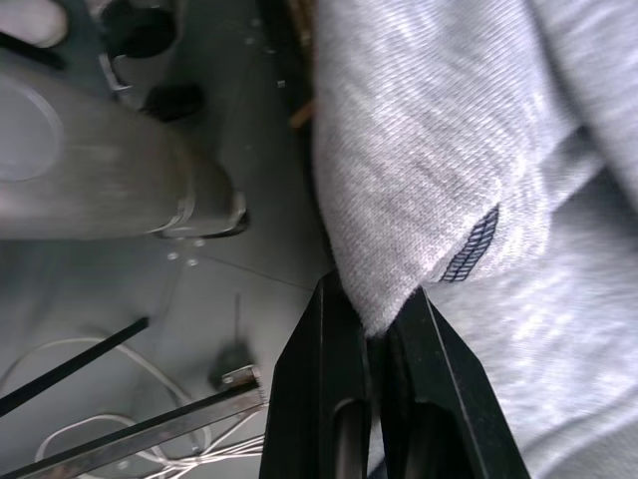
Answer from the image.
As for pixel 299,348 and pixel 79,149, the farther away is pixel 79,149.
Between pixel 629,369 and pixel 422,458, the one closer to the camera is pixel 422,458.
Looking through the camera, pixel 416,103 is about 0.070 m away.
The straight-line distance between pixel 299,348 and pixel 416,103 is 0.048 m.
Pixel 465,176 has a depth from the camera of 0.069 m.
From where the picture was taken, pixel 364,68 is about 0.070 m away.
